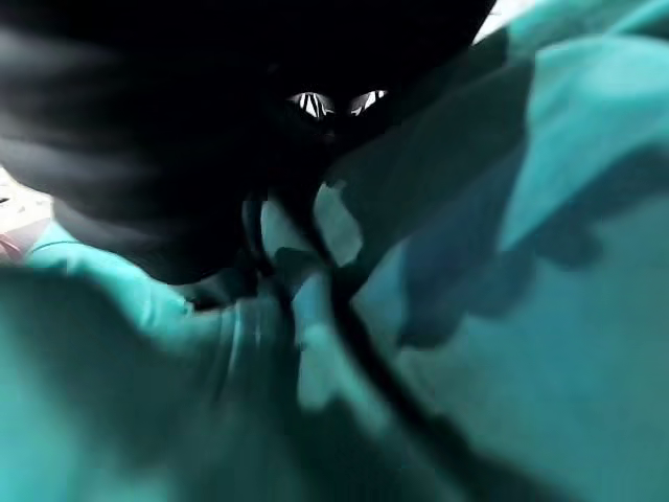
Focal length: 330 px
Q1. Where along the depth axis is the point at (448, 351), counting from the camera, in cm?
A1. 7.5 centimeters.

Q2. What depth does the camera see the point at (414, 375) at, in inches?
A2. 3.0 inches.

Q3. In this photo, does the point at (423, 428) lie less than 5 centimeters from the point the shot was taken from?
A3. No.

